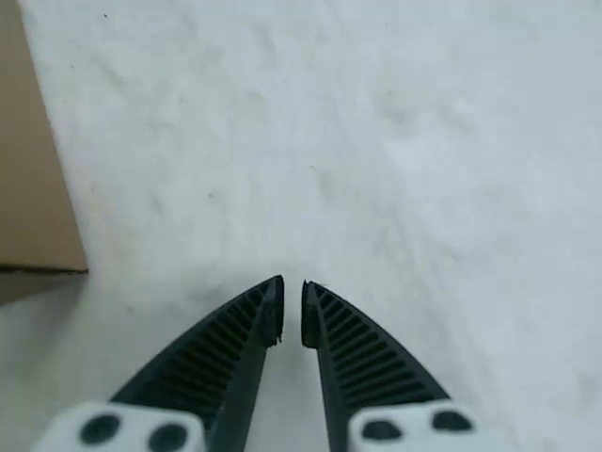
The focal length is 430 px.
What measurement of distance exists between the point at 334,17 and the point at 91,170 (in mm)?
124

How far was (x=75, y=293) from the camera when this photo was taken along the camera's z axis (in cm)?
17.1

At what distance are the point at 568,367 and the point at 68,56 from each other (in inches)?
9.72

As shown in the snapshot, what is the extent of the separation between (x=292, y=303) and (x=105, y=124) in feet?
0.362

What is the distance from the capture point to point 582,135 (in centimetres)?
18.7

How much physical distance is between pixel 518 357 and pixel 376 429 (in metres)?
0.125

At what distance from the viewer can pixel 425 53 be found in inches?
7.47

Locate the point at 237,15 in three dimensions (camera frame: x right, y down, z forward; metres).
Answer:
(-0.025, -0.089, 0.186)

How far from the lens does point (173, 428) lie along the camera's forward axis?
74 millimetres

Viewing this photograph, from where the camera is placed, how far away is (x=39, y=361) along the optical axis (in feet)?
0.544

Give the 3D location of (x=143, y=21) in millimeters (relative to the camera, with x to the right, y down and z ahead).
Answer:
(-66, -86, 185)

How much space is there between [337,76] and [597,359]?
0.159 m

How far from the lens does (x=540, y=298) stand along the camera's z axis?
6.96 inches

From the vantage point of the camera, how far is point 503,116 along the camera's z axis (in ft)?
0.615

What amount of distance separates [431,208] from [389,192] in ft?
0.061

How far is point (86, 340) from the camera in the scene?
16.9 centimetres

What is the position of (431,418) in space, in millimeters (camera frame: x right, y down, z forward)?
(24, 35, 77)

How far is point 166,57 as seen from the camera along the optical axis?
0.606 feet
